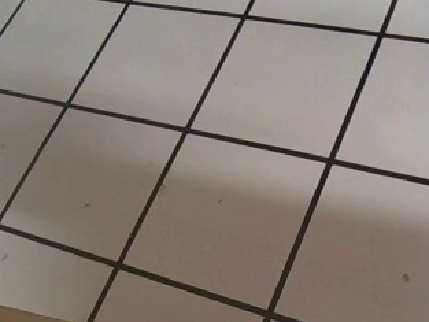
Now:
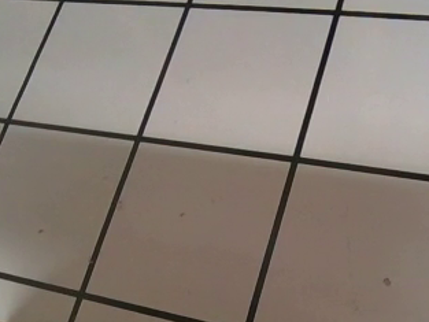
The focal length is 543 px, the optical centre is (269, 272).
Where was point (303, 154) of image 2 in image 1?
[338, 157]
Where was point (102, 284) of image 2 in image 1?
[138, 257]
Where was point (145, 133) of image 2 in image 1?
[193, 126]
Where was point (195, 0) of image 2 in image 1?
[250, 13]
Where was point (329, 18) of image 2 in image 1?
[373, 39]
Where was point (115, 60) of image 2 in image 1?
[172, 60]
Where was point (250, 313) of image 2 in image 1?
[275, 294]
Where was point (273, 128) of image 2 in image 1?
[312, 131]
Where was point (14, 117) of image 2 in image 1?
[73, 101]
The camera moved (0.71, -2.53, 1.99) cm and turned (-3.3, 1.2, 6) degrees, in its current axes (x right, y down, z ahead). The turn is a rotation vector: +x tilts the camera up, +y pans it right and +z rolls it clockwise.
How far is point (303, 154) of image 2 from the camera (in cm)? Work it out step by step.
Match in image 1: (338, 157)
Lens distortion: small
Without the rotation = (338, 157) rotated by (3.3, -1.2, -6) degrees = (313, 118)
Shift in y = 118 - 154 = -36 px
Pixels from centre = 118 - 272 = -154 px
Depth = (focal length * move down - pixels from centre * move ahead) / shift = (543 * (-2.53) - (-154) * 1.99) / (-36) = (-1373.79 - (-306.46)) / (-36) = -1067.33 / (-36) = 29.6 cm
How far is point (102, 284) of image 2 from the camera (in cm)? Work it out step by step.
Match in image 1: (138, 257)
Lens distortion: small
Without the rotation = (138, 257) rotated by (3.3, -1.2, -6) degrees = (123, 240)
Shift in y = 240 - 284 = -44 px
Pixels from centre = 240 - 272 = -32 px
Depth = (focal length * move down - pixels from centre * move ahead) / shift = (543 * (-2.53) - (-32) * 1.99) / (-44) = (-1373.79 - (-63.68)) / (-44) = -1310.11 / (-44) = 29.8 cm
